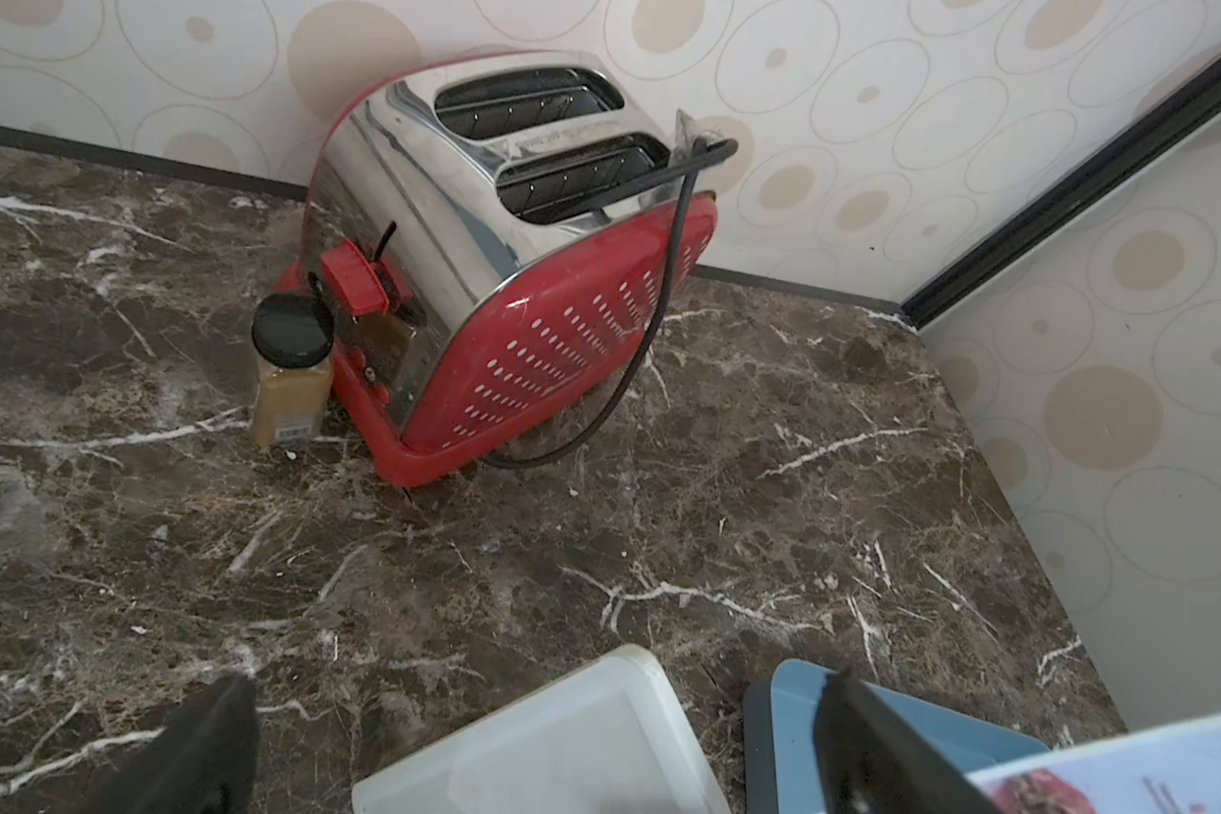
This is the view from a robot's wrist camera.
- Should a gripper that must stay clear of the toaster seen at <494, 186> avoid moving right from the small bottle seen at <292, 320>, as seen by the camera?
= yes
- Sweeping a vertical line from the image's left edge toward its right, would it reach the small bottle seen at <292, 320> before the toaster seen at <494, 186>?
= yes
